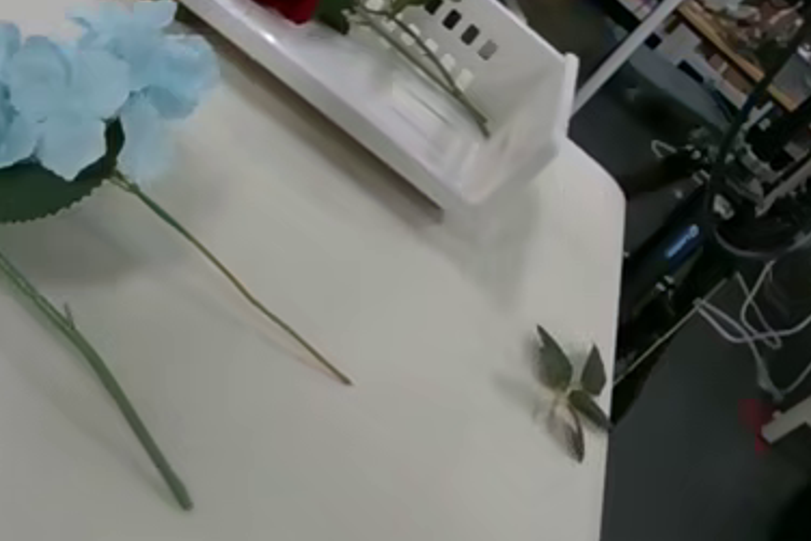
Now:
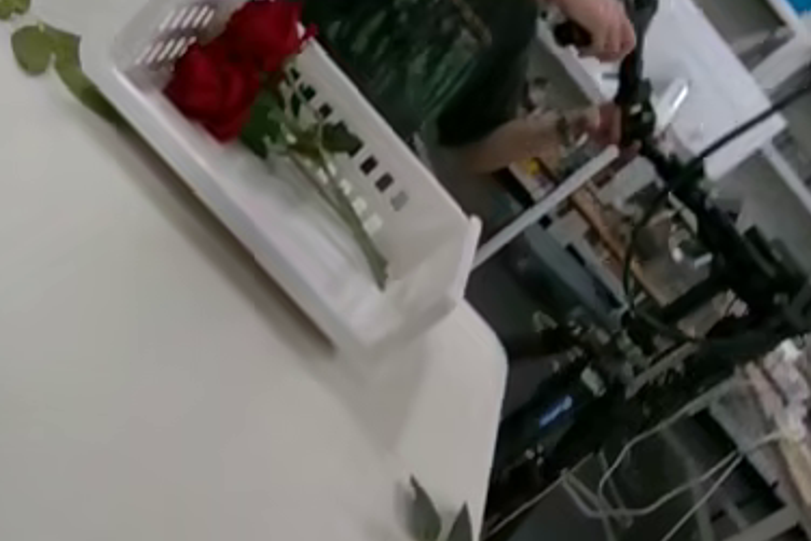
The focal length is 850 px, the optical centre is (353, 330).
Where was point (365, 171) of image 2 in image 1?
[449, 26]
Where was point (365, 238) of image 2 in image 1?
[458, 95]
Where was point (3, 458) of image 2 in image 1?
[151, 360]
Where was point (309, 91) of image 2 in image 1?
out of view
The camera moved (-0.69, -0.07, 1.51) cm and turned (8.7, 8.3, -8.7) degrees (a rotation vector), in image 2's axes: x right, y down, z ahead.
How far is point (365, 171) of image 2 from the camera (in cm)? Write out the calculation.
Same point in image 1: (449, 26)
Lens distortion: small
Corrected for the turn = (449, 26) rotated by (-8.7, -8.3, 8.7) degrees = (357, 175)
Parallax in x = 357 - 365 = -8 px, too small to triangulate
Depth ~ 92.0 cm
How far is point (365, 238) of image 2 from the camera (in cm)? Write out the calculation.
Same point in image 1: (458, 95)
Lens distortion: small
Corrected for the turn = (458, 95) rotated by (-8.7, -8.3, 8.7) degrees = (357, 239)
Parallax in x = 357 - 365 = -8 px, too small to triangulate
Depth ~ 92.1 cm
